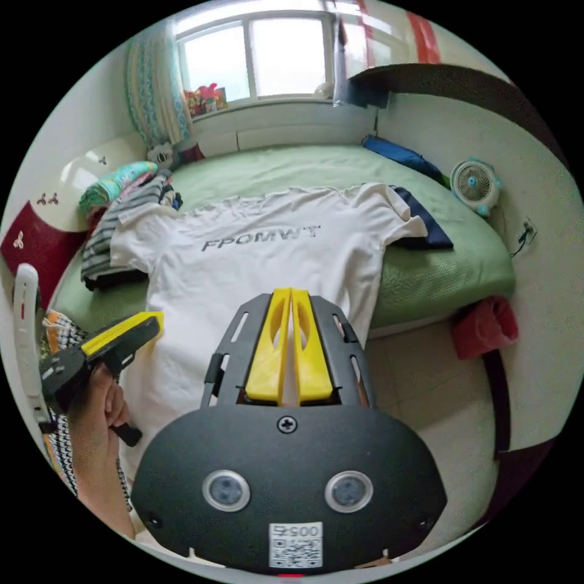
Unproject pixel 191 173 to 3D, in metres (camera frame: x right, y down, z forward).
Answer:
(-0.736, -0.866, 0.898)

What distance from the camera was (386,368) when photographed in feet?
2.14

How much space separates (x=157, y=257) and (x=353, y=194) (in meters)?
0.60

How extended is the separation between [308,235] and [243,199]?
30.9 centimetres

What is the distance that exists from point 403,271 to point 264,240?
31.3 centimetres

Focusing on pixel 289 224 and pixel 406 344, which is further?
pixel 406 344

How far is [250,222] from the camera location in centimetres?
42.8

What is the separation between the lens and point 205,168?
3.015 feet

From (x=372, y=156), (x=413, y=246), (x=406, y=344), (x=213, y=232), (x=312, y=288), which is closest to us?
(x=312, y=288)

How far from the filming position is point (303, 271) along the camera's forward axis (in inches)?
12.32

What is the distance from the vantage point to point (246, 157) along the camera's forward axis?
97.6cm

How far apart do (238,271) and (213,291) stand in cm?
6.6

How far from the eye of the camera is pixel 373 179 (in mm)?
578

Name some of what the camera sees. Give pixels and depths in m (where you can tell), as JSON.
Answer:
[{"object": "folded navy garment", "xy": [427, 220], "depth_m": 0.381}, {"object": "green bed", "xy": [437, 267], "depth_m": 0.321}, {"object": "window", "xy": [256, 55]}]

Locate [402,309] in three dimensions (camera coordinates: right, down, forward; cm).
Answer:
(22.7, 3.0, 31.6)

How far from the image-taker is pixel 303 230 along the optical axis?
1.254 ft

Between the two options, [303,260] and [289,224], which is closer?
[303,260]

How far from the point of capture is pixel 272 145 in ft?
3.96
